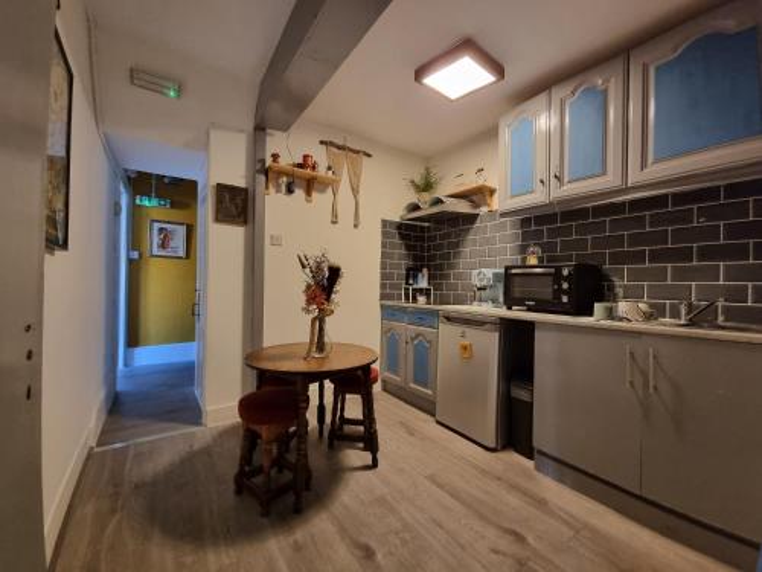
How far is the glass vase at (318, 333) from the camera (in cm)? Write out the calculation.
Endpoints: (322, 313), (316, 358)
Real span ≈ 25.3 cm
Apparent span = √((322 - 316)² + (358 - 313)²) = 45 px
Focal length ≈ 340 px
Distance = focal length · real span / apparent span = 340 · 25.3 / 45 = 191.2 cm
